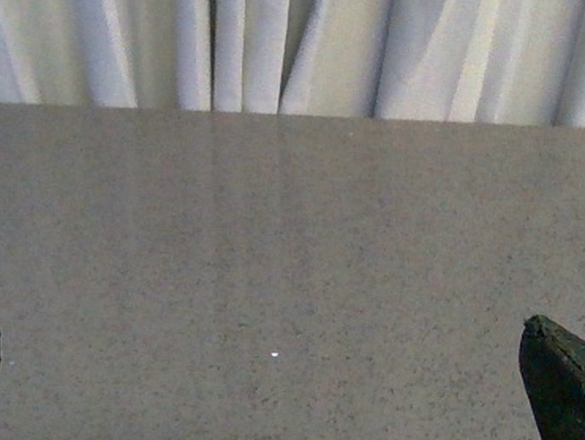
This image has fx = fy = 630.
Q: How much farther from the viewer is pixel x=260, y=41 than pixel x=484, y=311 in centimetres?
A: 18.0 centimeters
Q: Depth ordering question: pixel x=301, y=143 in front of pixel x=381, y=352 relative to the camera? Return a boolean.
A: false
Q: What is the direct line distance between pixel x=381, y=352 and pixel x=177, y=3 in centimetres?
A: 40.0 centimeters
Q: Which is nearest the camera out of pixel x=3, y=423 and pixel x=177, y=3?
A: pixel x=3, y=423
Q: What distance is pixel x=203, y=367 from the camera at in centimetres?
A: 38.2 centimeters
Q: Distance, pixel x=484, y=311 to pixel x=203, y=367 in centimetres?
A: 19.0 centimeters
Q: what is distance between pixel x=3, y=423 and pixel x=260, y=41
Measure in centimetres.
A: 42.1 centimeters
